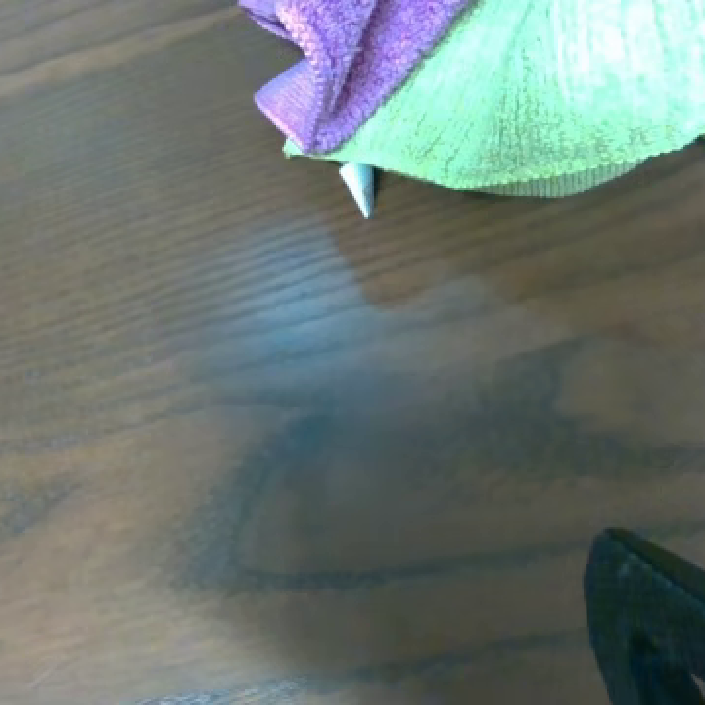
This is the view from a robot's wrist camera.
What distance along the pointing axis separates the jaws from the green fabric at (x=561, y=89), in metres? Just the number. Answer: 0.101
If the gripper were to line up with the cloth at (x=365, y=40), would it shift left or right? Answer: right
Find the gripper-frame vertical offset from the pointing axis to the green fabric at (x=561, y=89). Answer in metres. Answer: up by 0.065
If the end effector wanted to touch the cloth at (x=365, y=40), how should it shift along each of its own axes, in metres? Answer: right by 0.025; up by 0.076; forward by 0.119
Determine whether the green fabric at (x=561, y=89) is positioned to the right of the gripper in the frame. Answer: Yes
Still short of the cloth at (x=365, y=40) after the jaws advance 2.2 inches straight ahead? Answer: Yes
